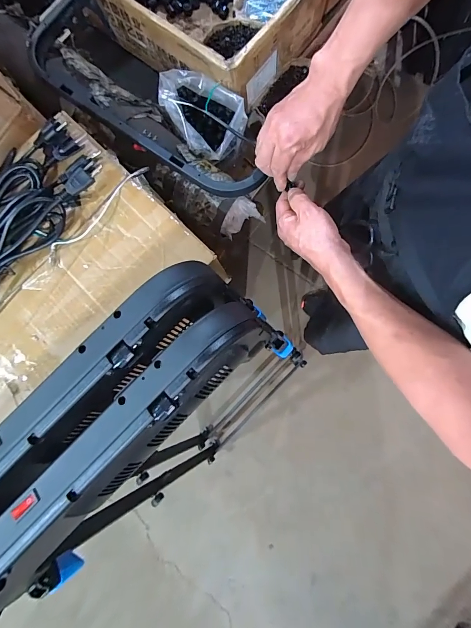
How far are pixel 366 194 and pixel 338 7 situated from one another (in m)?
0.542

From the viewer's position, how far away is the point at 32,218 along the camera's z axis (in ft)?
1.535

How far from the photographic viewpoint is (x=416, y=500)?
147.8cm

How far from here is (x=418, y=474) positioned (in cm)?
150.0

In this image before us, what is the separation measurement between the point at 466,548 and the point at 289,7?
1.814m

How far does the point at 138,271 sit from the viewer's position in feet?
1.544

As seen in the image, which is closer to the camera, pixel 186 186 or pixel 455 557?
pixel 186 186

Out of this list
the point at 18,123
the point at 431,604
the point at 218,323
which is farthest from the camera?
the point at 431,604

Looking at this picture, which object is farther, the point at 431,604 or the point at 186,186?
the point at 431,604

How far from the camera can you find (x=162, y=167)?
1.748 ft

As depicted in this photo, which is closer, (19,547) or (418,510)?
(19,547)

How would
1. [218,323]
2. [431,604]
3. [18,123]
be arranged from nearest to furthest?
[218,323], [18,123], [431,604]

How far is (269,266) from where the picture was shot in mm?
1376

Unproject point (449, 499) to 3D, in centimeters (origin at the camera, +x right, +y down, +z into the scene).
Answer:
(84.0, 68.6, 146.6)

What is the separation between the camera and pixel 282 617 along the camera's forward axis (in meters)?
1.396

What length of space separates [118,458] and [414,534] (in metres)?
1.487

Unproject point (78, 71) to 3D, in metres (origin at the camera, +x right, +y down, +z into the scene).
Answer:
(-0.282, -0.442, 0.542)

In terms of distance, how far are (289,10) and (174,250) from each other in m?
0.510

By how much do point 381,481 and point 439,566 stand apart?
0.301 m

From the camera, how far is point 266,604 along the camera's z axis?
54.45 inches

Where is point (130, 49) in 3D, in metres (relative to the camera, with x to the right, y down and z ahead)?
(-0.252, -0.648, 0.719)

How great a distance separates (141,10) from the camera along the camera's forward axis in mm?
548

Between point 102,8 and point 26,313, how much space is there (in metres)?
0.664
